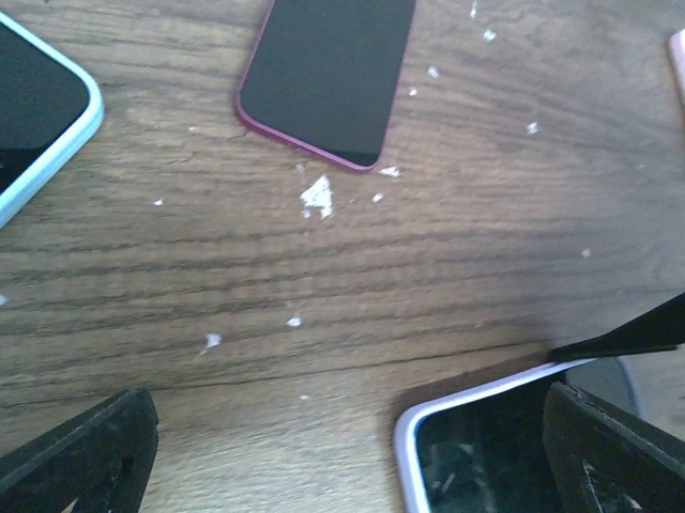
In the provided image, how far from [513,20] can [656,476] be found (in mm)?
304

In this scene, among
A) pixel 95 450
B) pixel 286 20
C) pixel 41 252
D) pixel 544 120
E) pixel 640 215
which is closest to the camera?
pixel 95 450

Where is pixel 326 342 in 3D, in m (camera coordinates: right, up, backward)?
(-0.008, -0.035, -0.177)

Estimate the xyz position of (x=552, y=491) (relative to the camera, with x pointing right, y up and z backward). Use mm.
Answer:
(96, -107, -193)

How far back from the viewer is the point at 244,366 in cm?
16.1

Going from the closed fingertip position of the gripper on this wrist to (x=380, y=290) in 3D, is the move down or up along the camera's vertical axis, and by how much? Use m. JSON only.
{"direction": "up", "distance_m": 0.021}

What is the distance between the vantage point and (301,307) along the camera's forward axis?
17.6 centimetres

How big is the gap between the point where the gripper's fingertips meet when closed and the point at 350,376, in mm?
84

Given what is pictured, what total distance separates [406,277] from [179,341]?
104 mm

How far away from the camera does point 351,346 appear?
0.594ft

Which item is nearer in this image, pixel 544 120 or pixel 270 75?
pixel 270 75

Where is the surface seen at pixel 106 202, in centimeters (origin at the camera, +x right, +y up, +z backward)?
(-8.9, 2.1, -15.4)

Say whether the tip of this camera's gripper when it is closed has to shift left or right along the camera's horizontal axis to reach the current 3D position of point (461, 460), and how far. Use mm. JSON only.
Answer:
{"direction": "right", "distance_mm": 48}

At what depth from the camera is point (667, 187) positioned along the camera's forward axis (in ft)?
1.036

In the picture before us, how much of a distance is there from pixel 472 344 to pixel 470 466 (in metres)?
0.056

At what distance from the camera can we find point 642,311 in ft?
0.883

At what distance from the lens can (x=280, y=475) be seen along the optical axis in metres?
0.158

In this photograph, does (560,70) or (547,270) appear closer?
(547,270)

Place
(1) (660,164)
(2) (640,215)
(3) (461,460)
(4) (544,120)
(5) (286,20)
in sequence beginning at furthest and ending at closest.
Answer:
1. (1) (660,164)
2. (2) (640,215)
3. (4) (544,120)
4. (5) (286,20)
5. (3) (461,460)

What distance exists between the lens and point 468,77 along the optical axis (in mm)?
251

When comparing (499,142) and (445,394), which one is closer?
(445,394)

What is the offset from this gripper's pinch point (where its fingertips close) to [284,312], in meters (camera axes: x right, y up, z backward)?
(-0.026, 0.013, -0.077)

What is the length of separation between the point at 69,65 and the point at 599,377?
0.287m

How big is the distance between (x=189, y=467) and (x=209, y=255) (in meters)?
0.077

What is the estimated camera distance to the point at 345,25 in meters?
0.210

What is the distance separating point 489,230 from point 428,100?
0.261 ft

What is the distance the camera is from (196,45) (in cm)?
18.3
